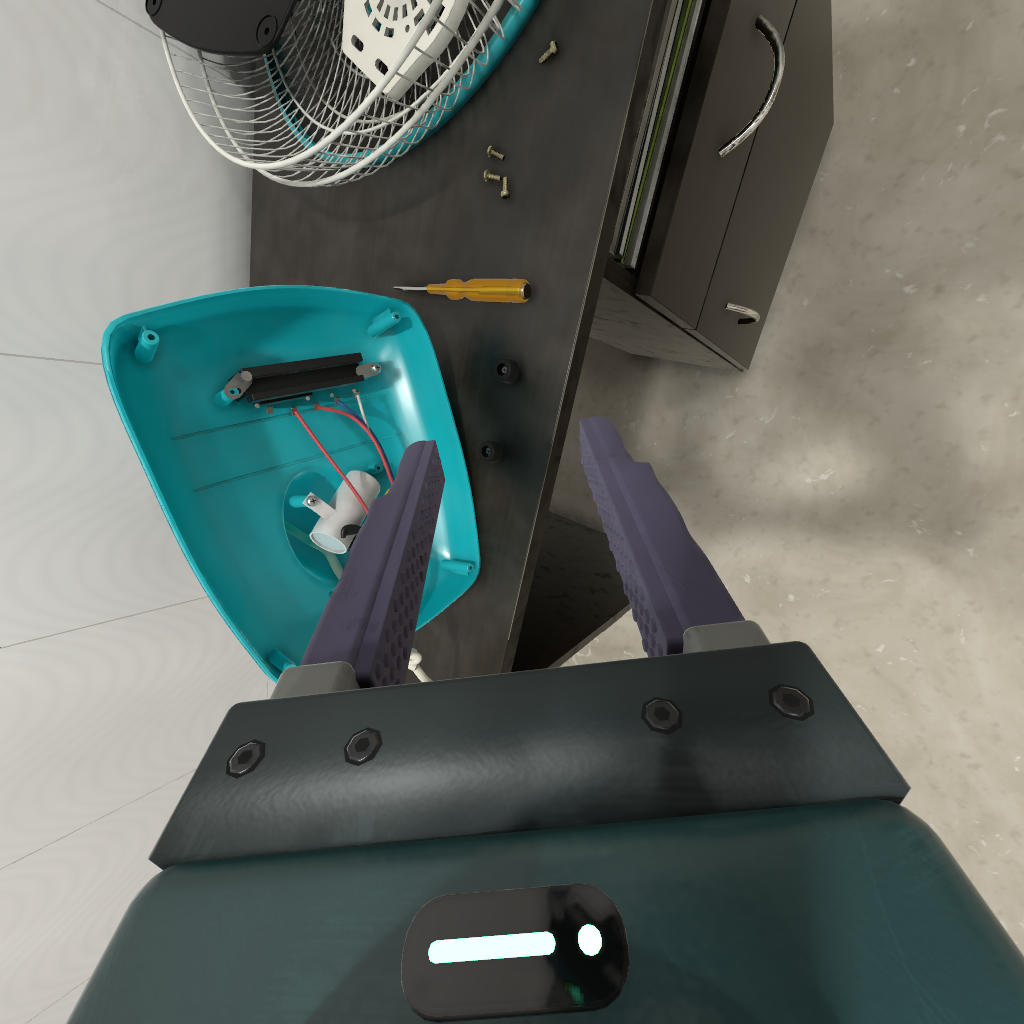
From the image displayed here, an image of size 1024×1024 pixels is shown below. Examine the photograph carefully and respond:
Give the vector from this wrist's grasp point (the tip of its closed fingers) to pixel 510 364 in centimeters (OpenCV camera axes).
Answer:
(0.0, -8.1, 15.6)

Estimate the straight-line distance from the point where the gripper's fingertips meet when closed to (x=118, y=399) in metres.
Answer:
0.205

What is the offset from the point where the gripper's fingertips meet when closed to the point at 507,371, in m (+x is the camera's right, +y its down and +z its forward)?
(-0.002, -0.077, 0.157)

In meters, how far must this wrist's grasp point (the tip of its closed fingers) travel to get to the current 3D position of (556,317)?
0.193

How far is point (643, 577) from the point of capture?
91 millimetres

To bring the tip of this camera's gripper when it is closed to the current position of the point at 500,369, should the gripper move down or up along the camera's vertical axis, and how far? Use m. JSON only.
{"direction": "up", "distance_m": 0.081}

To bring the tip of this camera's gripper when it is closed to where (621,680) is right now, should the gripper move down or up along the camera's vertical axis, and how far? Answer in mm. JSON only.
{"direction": "down", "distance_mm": 44}

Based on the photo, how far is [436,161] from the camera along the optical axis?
1.190ft

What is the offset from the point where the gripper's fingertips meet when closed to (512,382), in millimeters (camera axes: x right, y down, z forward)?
(1, -72, 167)

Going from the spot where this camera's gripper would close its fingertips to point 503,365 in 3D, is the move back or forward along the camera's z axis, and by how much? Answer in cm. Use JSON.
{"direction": "forward", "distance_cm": 16.4}

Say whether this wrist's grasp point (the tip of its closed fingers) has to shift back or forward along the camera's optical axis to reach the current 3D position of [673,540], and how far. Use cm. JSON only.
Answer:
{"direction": "back", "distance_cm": 6.9}

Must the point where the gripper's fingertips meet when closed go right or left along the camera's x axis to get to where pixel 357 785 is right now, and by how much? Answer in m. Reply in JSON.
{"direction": "left", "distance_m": 0.017}

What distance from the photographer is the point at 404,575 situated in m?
0.104

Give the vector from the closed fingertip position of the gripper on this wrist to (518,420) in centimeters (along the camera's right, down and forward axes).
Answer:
(0.6, -4.7, 18.2)

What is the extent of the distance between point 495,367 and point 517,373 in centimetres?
1.6

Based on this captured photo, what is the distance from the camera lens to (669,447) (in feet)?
3.347

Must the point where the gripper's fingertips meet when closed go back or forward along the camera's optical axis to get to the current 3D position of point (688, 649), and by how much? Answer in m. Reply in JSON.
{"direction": "back", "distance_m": 0.092}

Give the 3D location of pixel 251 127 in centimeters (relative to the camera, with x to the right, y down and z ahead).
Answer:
(-28.7, -42.3, 50.5)

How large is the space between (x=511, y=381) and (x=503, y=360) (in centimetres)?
1.6

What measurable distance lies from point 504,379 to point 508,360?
13 mm
